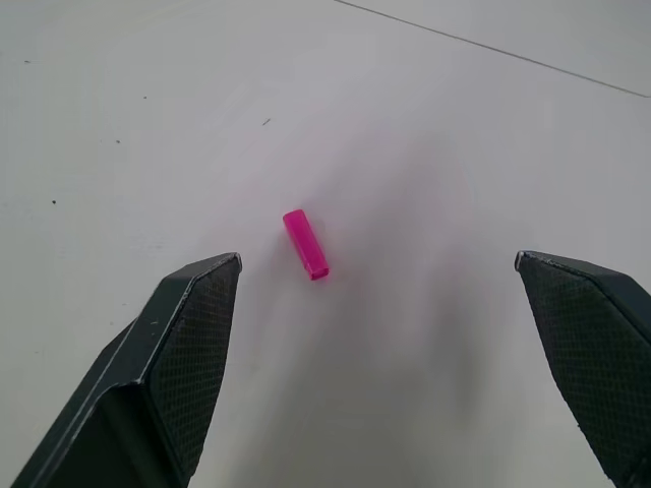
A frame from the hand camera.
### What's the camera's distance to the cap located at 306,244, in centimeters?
16.2 centimetres

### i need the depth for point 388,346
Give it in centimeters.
15.1 centimetres

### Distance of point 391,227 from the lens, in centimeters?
18.1 centimetres

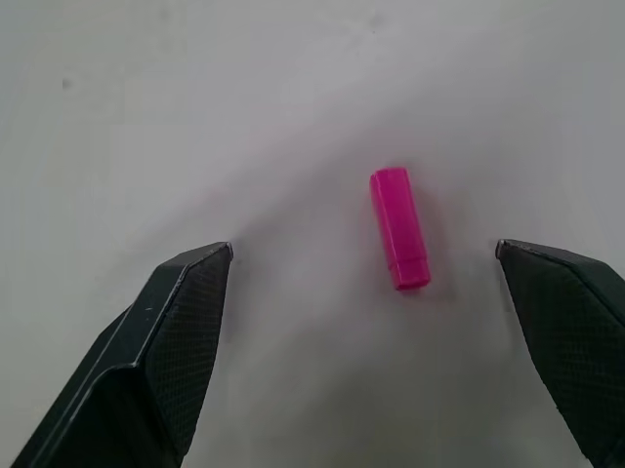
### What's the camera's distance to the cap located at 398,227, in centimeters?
9.9 centimetres

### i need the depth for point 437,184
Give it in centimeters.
11.4 centimetres

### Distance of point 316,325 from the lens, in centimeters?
10.2 centimetres

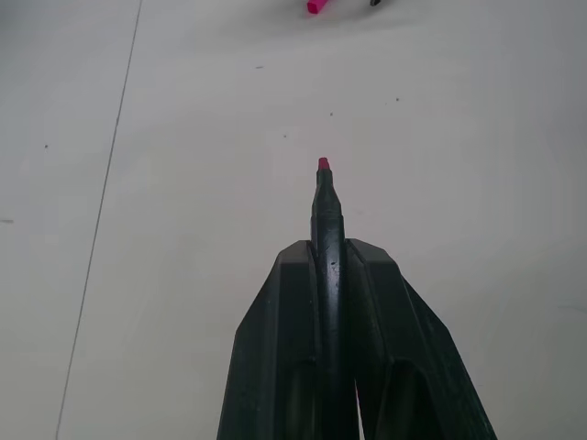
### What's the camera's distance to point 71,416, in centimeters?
20.4 centimetres

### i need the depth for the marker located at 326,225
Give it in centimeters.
9.1 centimetres

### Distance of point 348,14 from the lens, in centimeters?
28.4 centimetres

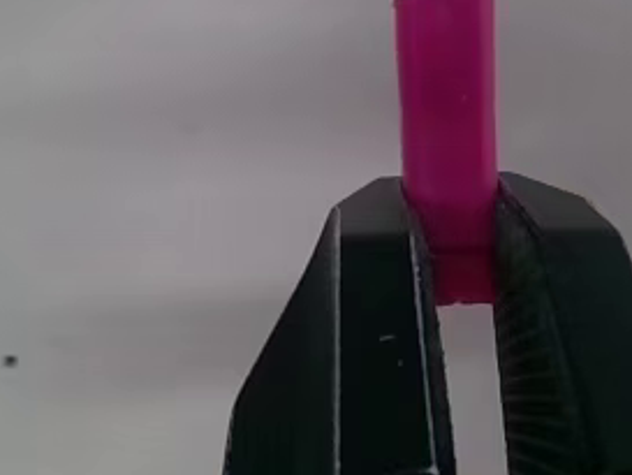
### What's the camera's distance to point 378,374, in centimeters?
6.6 centimetres

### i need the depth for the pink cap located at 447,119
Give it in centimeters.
9.0 centimetres

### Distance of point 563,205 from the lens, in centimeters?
8.5 centimetres

